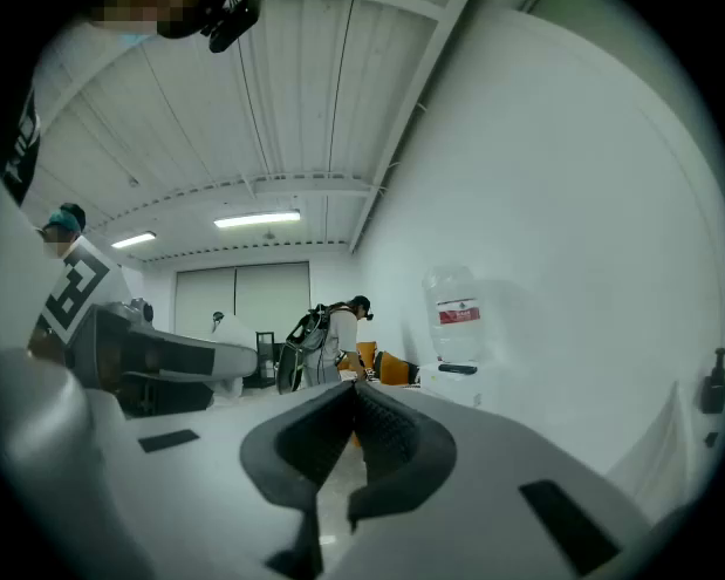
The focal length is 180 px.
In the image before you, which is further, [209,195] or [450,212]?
[209,195]

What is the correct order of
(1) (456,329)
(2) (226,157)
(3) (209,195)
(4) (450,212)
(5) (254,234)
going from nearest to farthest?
1. (1) (456,329)
2. (4) (450,212)
3. (2) (226,157)
4. (3) (209,195)
5. (5) (254,234)

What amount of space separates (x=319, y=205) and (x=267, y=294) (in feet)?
7.03

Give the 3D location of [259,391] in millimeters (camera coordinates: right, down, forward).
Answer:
(-1825, 1808, 2608)

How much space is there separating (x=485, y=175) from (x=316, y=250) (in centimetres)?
332.3

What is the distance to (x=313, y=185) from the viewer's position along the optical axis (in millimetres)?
1914

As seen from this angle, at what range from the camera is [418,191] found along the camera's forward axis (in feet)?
4.57

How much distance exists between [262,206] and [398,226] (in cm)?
194.2

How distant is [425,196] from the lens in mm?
1299

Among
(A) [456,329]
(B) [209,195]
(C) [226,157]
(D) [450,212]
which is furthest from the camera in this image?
(B) [209,195]

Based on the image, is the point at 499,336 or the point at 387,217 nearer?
the point at 499,336

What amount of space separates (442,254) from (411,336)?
2.757 feet

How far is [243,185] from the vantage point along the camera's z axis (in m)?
1.73

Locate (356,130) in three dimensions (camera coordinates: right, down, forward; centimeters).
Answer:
(-4.7, -152.7, 137.4)

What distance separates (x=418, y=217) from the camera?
143.5 cm

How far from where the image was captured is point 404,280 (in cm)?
176.3

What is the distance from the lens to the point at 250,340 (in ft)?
0.45

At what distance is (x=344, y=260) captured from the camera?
3701 millimetres

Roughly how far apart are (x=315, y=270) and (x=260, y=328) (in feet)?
5.48

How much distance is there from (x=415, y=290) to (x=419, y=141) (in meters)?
1.32

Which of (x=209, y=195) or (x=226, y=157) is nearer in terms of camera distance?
(x=226, y=157)

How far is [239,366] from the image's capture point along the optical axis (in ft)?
0.38

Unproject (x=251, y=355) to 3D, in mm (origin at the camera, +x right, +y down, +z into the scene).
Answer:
(-91, 54, 126)
